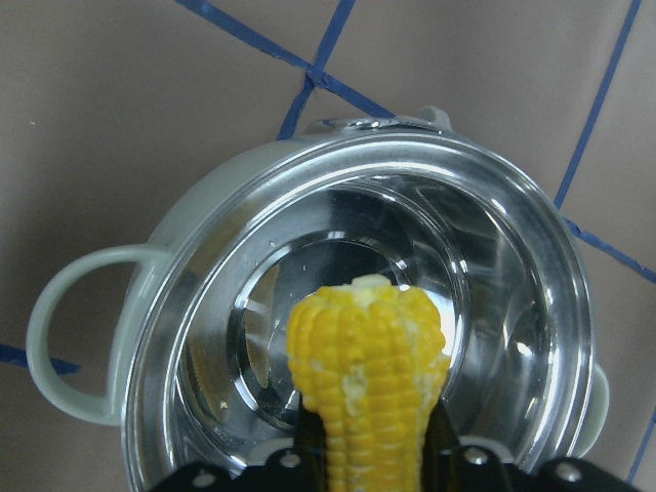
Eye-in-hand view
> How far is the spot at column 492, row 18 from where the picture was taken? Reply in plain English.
The spot at column 492, row 18 sits 354 mm from the camera.
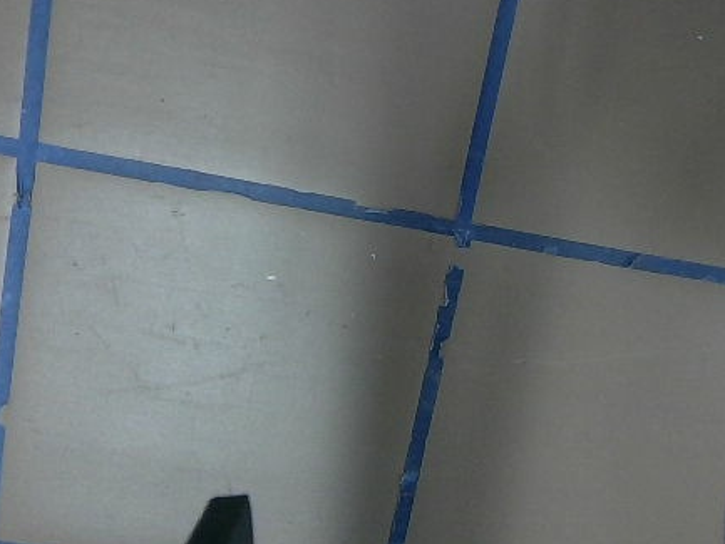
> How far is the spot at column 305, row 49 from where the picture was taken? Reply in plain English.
The spot at column 305, row 49 sits 413 mm from the camera.
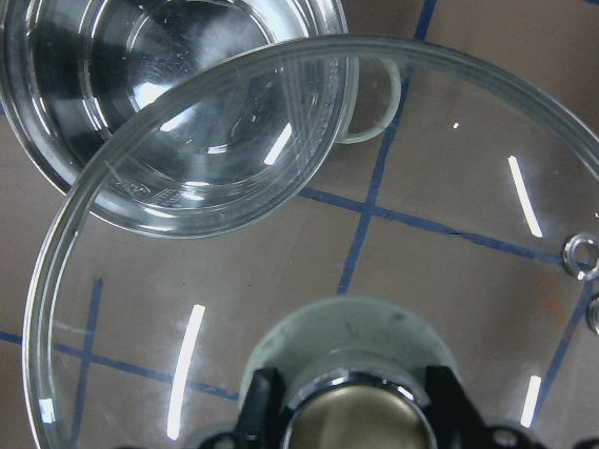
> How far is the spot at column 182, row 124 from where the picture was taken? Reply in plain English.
The spot at column 182, row 124 sits 429 mm from the camera.
